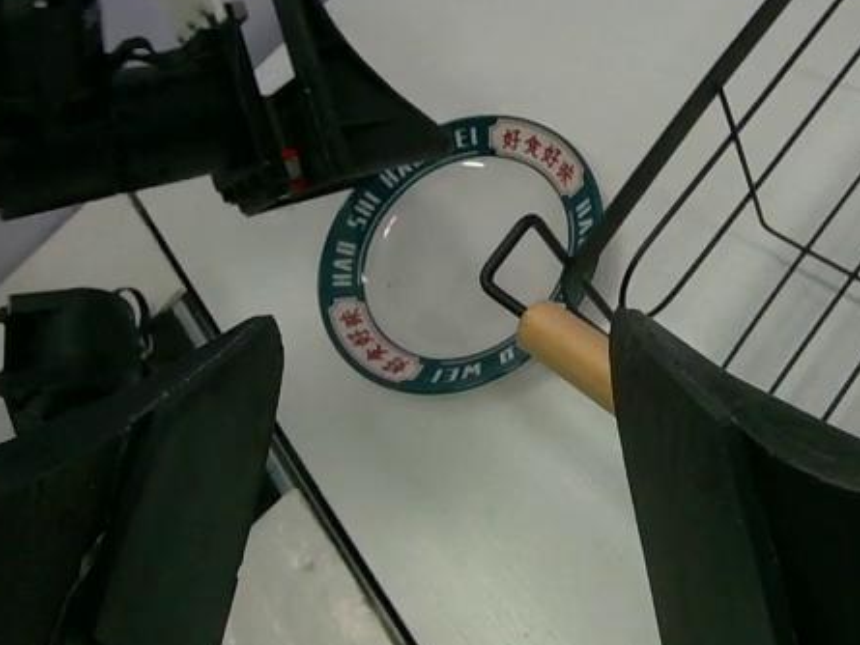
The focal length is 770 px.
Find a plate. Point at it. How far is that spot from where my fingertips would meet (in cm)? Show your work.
Where the fingertips would meet: at (444, 330), depth ≈ 14.9 cm
Plate: at (410, 317), depth ≈ 49.8 cm
Ahead = object depth − fingertip depth = 49.8 − 14.9 = 34.9 cm
Right of the fingertips ≈ -3.4 cm
Down from the fingertips ≈ 3.7 cm
Straight-line distance = √(ahead² + right² + down²) = √(34.9² + (-3.4)² + 3.7²) = 35.3 cm
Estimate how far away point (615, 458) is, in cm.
40.5
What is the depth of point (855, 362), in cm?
37.7
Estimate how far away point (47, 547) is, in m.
0.068
